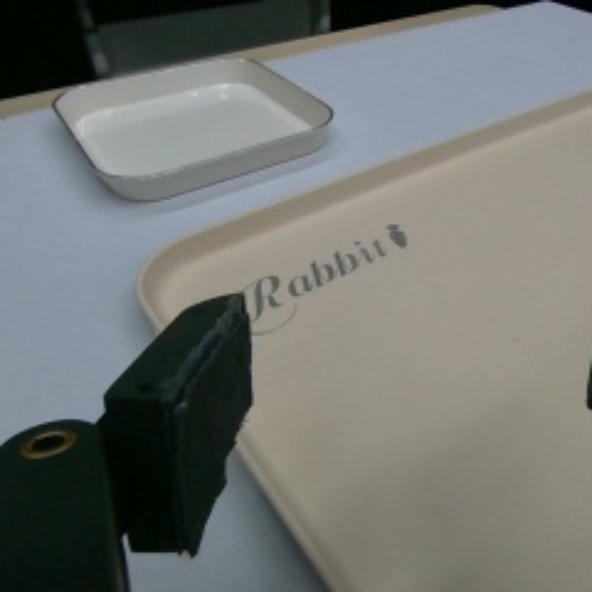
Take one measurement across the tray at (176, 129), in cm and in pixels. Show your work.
Physical size ≈ 16.4 cm
Opposite edges: (82, 150), (321, 101)
Apparent size = √((321 - 82)² + (150 - 101)²) = 244 px
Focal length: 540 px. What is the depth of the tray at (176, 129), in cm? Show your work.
Distance = focal length · physical size / apparent size = 540 · 16.4 / 244 = 36.3 cm
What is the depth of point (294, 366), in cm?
21.6
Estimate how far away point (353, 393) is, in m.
0.21
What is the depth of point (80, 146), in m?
0.33
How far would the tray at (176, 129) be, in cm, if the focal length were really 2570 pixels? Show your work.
Distance = focal length · physical size / apparent size = 2570 · 16.4 / 244 = 172.7 cm
